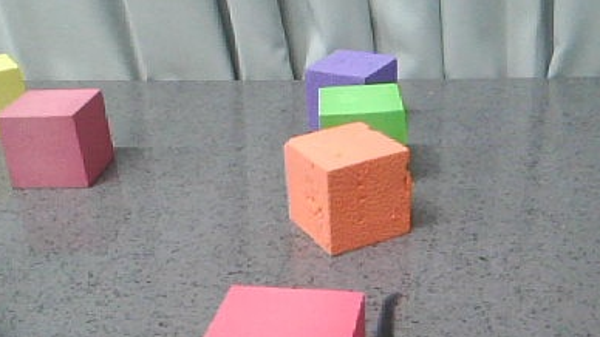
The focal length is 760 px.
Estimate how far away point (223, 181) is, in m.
0.591
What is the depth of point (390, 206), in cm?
48.6
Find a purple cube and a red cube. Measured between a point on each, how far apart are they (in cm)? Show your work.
Purple cube: at (344, 67), depth ≈ 64.4 cm
Red cube: at (54, 135), depth ≈ 57.1 cm
Offset in the image plane ≈ 22.5 cm
Depth offset = 64.4 - 57.1 = 7.3 cm
Total distance = √(offset in the image plane² + depth offset²) = √(22.5² + 7.3²) = 23.7 cm
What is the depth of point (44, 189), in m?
0.591
